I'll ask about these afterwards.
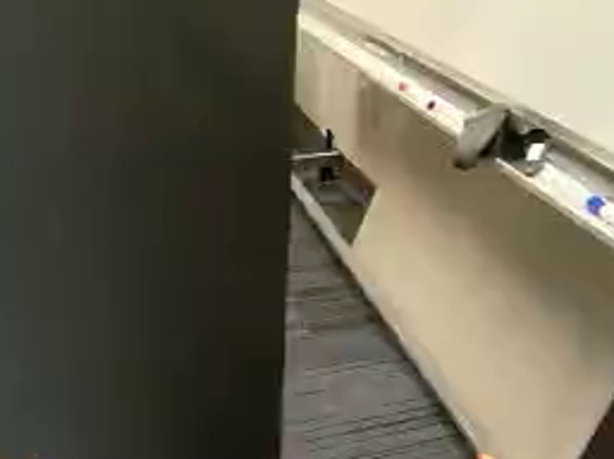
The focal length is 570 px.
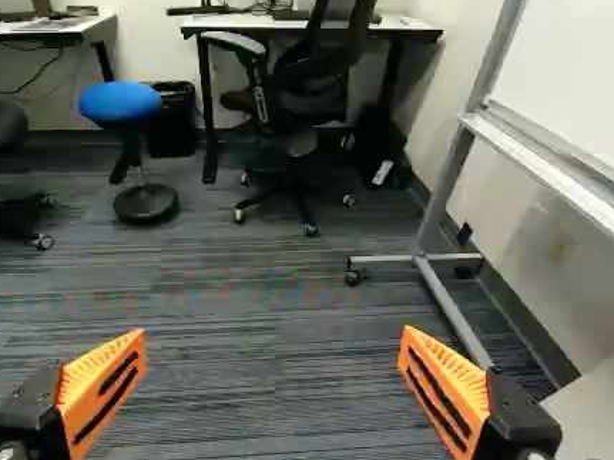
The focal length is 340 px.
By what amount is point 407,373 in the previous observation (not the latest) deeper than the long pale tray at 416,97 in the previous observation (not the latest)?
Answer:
30.2 cm behind.
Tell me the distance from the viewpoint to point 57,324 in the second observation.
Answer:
Around 111.6 cm.
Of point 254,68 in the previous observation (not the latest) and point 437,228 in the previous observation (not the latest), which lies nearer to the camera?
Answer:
I'd say point 254,68 in the previous observation (not the latest).
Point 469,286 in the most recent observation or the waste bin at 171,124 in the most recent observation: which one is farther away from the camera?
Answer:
The waste bin at 171,124 in the most recent observation is farther.
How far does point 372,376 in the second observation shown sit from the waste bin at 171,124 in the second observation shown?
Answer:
Around 187.6 cm.
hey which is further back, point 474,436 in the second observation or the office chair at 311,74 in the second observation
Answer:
The office chair at 311,74 in the second observation is deeper.
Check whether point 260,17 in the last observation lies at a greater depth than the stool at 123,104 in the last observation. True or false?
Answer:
True
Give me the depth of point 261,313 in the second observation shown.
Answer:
About 125.9 cm from the camera.
